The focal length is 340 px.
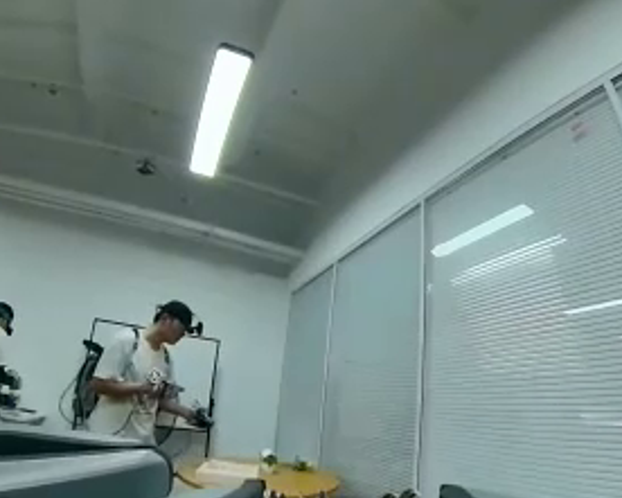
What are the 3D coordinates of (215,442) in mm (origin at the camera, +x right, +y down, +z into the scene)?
(-949, 1777, 2844)

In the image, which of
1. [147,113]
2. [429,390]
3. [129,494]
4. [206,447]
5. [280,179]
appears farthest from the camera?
[280,179]

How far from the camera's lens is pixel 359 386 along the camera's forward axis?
1923 mm

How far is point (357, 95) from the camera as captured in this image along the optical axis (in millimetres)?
2747

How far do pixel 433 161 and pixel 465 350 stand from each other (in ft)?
3.685

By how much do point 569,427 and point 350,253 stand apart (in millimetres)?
1933

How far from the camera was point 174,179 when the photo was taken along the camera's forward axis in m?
3.664

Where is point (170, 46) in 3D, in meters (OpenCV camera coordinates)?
(-1.131, -1.646, 2.595)

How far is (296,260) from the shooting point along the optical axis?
359.7 cm

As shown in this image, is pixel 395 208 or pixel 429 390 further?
pixel 395 208

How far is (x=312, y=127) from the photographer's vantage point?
313.0cm

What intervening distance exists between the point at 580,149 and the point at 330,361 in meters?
1.980

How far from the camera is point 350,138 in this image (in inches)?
124.04

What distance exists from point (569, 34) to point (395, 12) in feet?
3.969

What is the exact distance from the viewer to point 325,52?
2.482 meters

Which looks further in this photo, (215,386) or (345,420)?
(215,386)

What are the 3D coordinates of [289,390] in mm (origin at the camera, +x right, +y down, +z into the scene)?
(-216, 1287, 2942)

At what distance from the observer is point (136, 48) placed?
8.575ft

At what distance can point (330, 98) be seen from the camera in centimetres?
282.1

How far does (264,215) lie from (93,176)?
187.6 centimetres

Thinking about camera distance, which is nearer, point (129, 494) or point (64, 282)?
point (129, 494)

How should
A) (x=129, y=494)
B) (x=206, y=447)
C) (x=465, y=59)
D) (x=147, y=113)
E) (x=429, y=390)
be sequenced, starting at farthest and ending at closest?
(x=147, y=113), (x=206, y=447), (x=465, y=59), (x=429, y=390), (x=129, y=494)

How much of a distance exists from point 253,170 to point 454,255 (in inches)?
106.34
